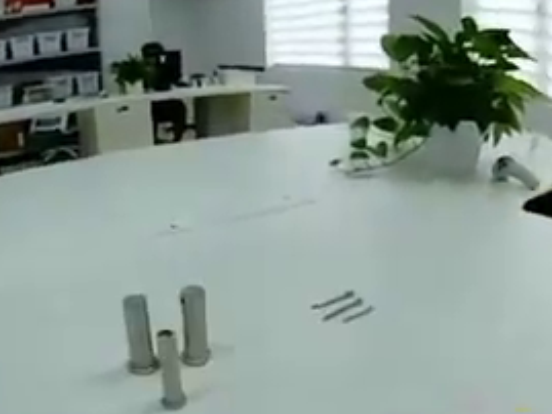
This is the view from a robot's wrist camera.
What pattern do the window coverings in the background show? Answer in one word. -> Stripes
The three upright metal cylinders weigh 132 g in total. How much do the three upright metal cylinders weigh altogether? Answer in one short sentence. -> They weigh 132 g altogether.
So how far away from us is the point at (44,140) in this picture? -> roughly 14 feet
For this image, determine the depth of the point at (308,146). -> roughly 4 feet
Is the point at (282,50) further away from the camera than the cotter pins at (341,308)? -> yes
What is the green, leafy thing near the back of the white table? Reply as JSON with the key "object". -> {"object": "potted plant"}
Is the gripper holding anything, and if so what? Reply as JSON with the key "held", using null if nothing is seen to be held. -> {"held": null}
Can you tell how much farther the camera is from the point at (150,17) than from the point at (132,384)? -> roughly 16 feet
